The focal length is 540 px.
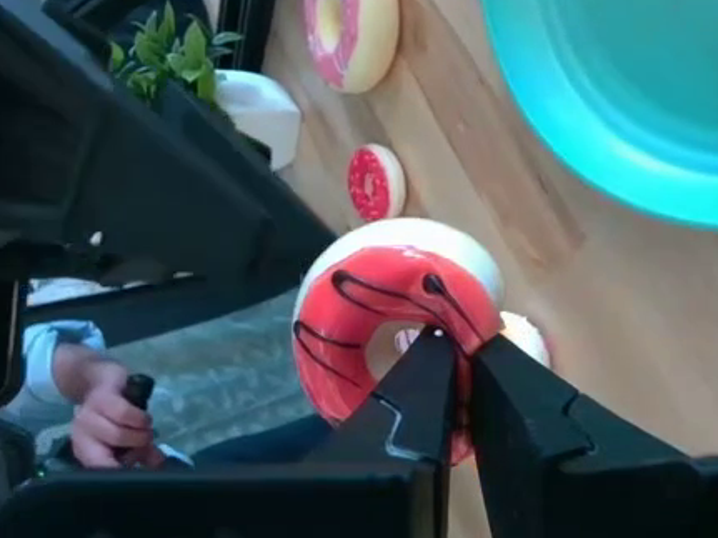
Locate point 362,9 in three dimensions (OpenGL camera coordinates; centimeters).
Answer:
(0.2, 13.8, -28.6)

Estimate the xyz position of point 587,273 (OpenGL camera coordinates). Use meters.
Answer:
(0.095, -0.002, -0.216)

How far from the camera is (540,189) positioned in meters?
0.230

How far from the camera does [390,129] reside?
13.08 inches

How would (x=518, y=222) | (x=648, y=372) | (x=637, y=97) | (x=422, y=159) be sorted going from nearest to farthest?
(x=637, y=97), (x=648, y=372), (x=518, y=222), (x=422, y=159)

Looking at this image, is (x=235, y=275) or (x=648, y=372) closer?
(x=235, y=275)

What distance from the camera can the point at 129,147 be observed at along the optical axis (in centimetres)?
9.8

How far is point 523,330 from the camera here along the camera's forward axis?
24.4cm

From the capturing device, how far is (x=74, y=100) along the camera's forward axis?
0.325 ft

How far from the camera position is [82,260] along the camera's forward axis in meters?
0.151

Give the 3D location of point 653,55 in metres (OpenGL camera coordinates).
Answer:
(0.098, 0.071, -0.170)

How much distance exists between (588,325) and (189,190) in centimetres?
18.0

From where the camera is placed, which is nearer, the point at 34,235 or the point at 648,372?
the point at 34,235

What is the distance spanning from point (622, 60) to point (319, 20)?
199mm

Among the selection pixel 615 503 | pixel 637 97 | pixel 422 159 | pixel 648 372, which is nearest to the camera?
pixel 615 503

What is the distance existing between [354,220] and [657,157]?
25.1cm

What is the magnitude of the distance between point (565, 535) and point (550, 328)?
0.640ft

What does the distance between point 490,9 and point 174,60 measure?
25.8 cm

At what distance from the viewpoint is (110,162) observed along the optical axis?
99 mm

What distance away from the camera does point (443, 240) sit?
9.8 centimetres

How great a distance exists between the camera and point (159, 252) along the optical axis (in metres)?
0.099

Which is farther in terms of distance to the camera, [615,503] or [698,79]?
[698,79]
